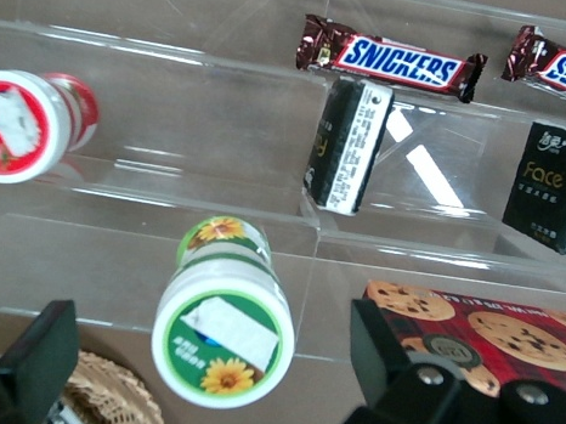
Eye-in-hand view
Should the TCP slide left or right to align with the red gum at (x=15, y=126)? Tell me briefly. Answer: Looks like left.
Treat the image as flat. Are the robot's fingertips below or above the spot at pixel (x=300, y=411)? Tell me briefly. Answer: The robot's fingertips appear above the spot at pixel (x=300, y=411) in the image.
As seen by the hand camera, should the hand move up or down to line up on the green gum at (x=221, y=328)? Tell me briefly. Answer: Camera frame says down.
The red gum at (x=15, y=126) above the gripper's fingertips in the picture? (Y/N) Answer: Y.
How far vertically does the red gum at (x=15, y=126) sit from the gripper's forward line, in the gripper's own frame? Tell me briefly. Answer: Target offset 53 mm up.
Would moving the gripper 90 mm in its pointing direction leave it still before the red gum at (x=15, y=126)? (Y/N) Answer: N
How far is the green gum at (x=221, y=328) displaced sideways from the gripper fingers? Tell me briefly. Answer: From here, 1 mm right.
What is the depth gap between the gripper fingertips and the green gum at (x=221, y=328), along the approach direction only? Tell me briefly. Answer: The green gum at (x=221, y=328): 18 mm.
